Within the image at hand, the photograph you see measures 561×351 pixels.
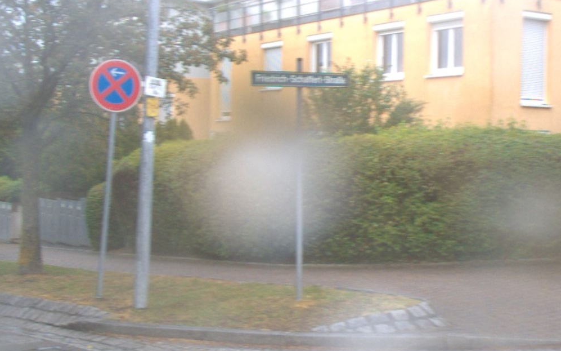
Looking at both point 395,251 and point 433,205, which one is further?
point 395,251

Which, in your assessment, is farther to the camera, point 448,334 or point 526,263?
point 526,263

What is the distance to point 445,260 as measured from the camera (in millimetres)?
15333

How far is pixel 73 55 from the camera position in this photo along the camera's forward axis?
12.8m

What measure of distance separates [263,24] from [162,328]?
21.9m

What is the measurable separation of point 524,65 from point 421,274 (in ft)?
31.2

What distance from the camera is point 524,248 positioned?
14.7 m

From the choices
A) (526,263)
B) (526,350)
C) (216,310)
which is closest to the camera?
(526,350)

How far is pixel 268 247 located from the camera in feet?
56.8

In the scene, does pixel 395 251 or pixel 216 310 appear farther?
pixel 395 251

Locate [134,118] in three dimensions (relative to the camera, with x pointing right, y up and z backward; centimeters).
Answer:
(-208, 77, -1334)

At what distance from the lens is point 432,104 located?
2270 cm

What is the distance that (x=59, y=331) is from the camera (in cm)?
1041

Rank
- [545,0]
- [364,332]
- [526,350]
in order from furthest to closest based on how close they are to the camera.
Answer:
[545,0]
[364,332]
[526,350]

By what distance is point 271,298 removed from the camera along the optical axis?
995cm

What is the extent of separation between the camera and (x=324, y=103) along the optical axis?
65.0 feet

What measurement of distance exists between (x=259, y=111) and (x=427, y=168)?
16060mm

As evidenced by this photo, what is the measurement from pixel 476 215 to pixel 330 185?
282 centimetres

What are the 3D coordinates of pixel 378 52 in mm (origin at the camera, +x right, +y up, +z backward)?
(2687, 3226, -24849)

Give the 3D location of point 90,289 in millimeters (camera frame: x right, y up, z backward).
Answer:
(-2418, -1386, -11953)

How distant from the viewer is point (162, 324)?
9.28 m

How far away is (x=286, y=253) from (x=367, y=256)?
2.00m

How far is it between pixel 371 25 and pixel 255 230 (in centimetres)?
941
